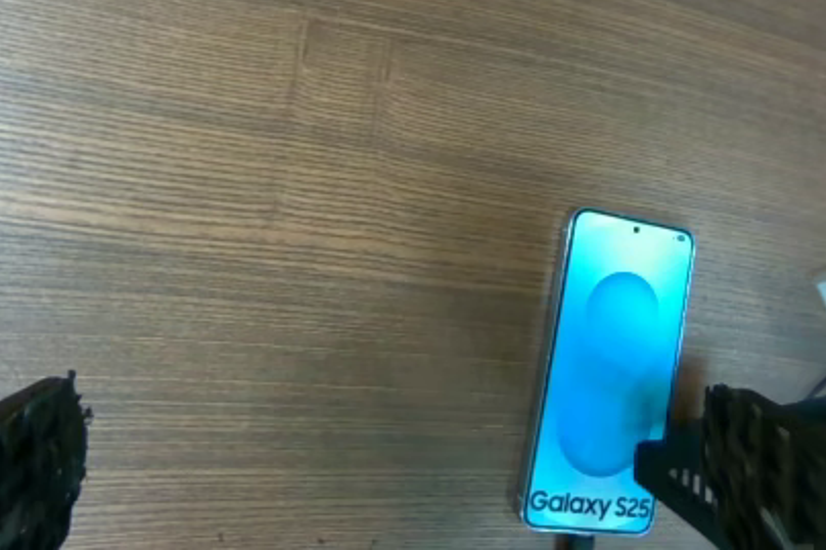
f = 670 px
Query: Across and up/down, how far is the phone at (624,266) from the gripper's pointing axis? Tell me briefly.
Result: Move the gripper 103 mm right and 99 mm down.
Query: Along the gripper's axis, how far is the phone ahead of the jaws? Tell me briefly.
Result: About 191 mm, forward only.
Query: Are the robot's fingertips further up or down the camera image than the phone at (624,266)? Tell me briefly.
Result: The robot's fingertips are further down in the camera image.
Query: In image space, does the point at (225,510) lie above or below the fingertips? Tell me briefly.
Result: In the image, the point at (225,510) is below the fingertips.
